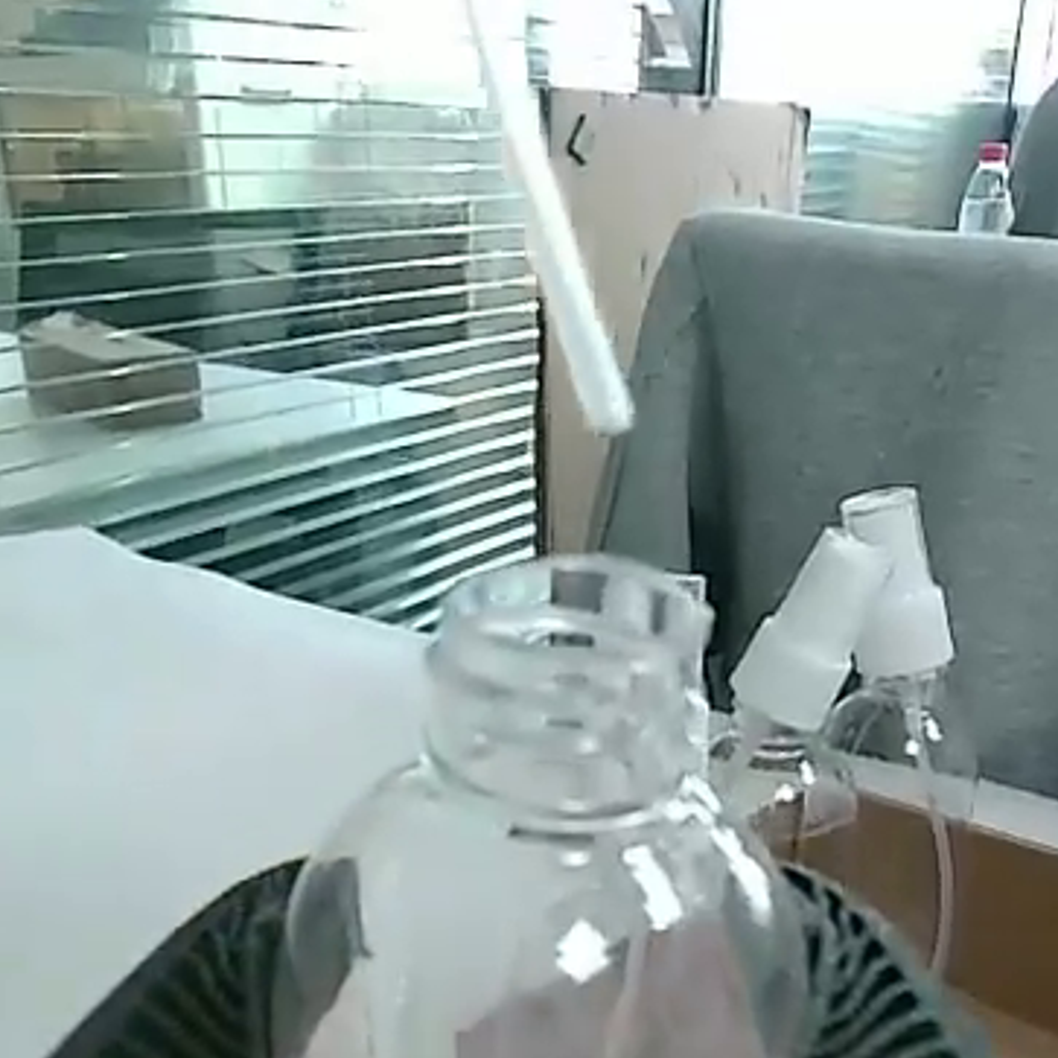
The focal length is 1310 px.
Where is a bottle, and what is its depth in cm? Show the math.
Position in the image: (537, 1006)
Opposite edges: (278, 974), (802, 974)
Apparent size = 802 − 278 = 524 px
True size ≈ 4.4 cm
Depth = focal length × true size ÷ apparent size = 1310 × 4.4 ÷ 524 = 11.0 cm
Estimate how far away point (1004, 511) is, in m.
0.47
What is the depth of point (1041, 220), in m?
0.76
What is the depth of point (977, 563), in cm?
47.9
